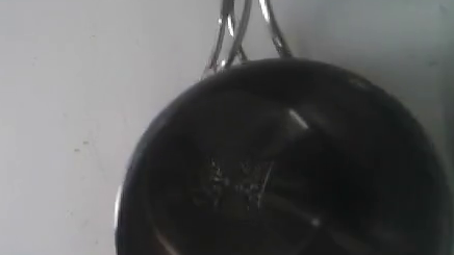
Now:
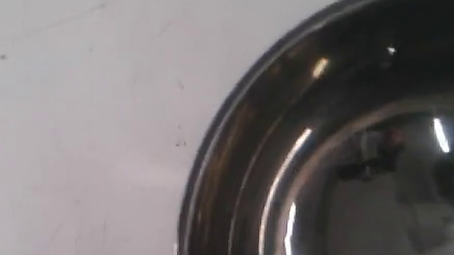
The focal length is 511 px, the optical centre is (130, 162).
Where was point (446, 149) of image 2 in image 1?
out of view
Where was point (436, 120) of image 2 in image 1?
out of view
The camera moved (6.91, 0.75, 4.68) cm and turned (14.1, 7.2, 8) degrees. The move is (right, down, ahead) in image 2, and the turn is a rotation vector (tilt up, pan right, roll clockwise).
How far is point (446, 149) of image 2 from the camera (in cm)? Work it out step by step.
Same point in image 1: out of view, so can't triangulate
Estimated depth ~ 13.6 cm
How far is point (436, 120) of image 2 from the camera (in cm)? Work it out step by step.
Same point in image 1: out of view, so can't triangulate
Estimated depth ~ 13.5 cm
